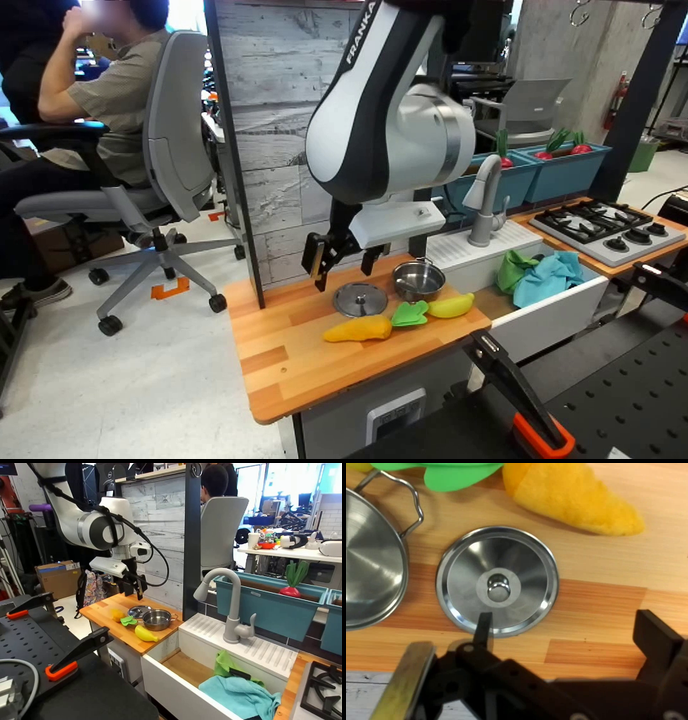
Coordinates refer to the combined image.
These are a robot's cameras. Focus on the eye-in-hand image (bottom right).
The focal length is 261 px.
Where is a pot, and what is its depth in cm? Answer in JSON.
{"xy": [346, 551], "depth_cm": 18.3}
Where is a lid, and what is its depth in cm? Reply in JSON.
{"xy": [499, 584], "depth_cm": 21.1}
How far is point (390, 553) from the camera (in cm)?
18.4
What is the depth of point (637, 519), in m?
0.181
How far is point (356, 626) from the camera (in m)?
0.180
